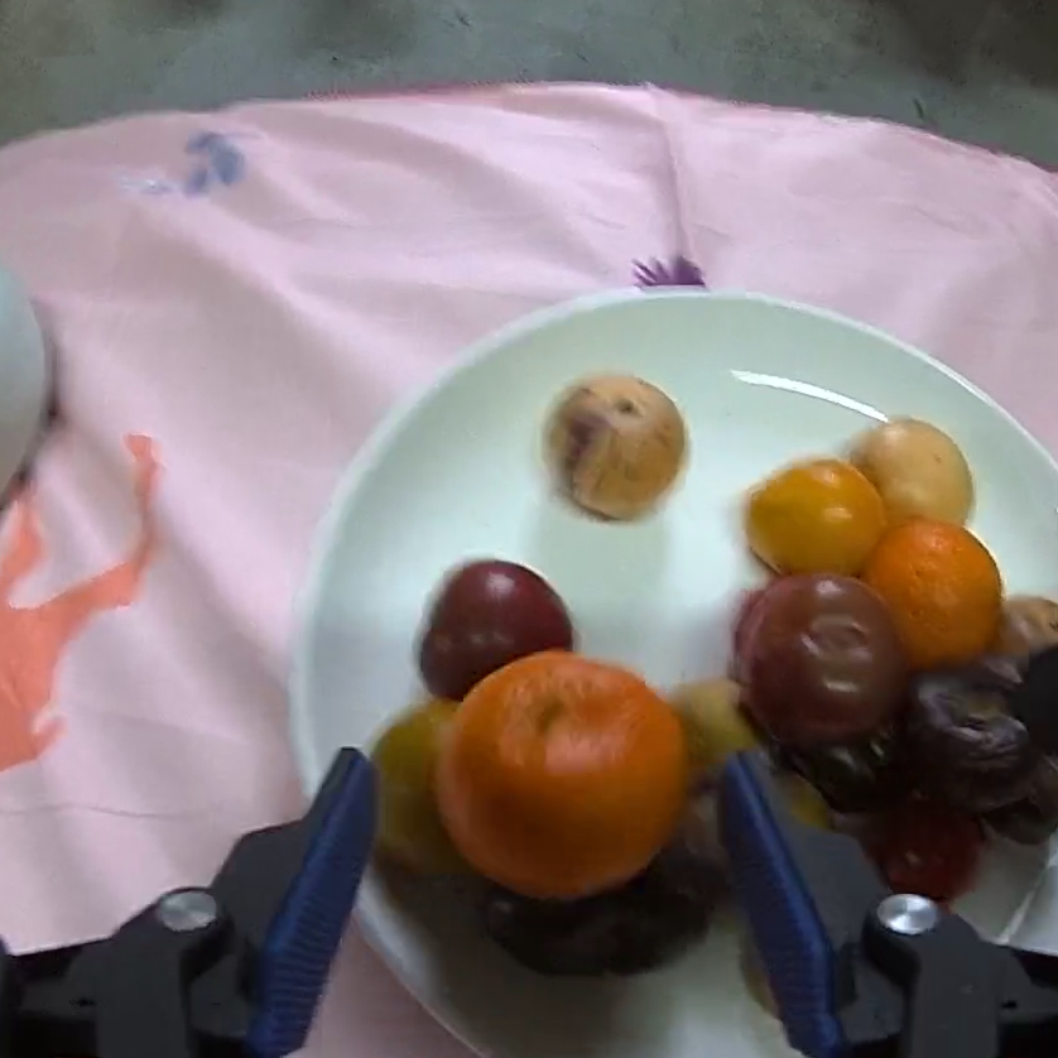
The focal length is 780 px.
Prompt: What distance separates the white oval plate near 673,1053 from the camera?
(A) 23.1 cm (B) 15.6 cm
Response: (B) 15.6 cm

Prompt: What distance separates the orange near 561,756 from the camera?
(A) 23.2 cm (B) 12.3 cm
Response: (B) 12.3 cm

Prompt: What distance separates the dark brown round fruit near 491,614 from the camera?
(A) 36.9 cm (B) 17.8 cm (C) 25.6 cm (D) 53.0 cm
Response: (B) 17.8 cm

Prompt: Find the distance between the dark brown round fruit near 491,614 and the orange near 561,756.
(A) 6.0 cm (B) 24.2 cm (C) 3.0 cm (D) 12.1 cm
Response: (A) 6.0 cm

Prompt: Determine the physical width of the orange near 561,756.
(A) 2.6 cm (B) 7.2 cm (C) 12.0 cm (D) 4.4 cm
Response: (D) 4.4 cm

